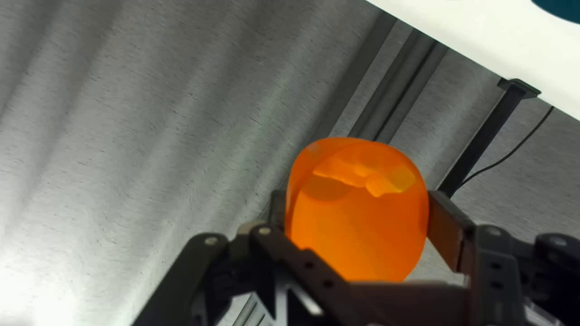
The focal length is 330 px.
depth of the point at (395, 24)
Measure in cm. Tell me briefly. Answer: Roughly 87.2 cm from the viewpoint.
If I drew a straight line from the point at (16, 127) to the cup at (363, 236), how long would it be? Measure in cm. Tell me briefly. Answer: Around 121.7 cm.
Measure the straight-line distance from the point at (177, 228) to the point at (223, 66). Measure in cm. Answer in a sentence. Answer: It comes to 51.6 cm.
